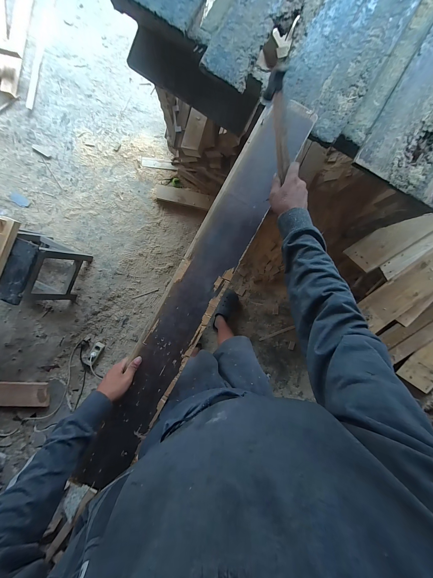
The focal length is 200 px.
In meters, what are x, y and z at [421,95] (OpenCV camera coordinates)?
(0.601, -0.565, 0.600)

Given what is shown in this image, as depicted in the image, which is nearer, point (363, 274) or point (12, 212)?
point (363, 274)

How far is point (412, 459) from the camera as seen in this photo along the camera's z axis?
0.163 meters

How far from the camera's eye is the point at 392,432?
18.7 cm

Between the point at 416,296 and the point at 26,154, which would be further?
the point at 26,154

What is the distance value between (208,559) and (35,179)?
2.018m

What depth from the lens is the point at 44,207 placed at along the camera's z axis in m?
1.422

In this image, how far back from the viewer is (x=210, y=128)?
1.004 meters

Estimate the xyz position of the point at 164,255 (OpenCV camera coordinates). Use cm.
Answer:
(-36.6, -23.8, 144.2)

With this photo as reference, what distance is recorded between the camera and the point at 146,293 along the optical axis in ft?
4.798

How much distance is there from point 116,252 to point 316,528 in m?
1.549

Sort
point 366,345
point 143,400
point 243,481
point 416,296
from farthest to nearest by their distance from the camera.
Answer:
1. point 416,296
2. point 143,400
3. point 366,345
4. point 243,481

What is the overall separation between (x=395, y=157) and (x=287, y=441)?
0.798m

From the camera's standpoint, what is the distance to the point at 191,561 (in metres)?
0.150

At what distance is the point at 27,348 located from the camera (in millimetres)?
1493

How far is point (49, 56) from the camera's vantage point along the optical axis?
140.1 cm

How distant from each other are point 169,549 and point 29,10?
2.759 metres

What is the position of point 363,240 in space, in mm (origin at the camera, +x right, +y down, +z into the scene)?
(713, -234, 991)

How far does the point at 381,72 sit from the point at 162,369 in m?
1.065

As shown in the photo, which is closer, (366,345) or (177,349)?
(366,345)

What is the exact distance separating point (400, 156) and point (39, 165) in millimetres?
1998

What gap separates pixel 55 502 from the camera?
355 millimetres

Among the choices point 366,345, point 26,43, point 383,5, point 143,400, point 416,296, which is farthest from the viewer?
point 26,43
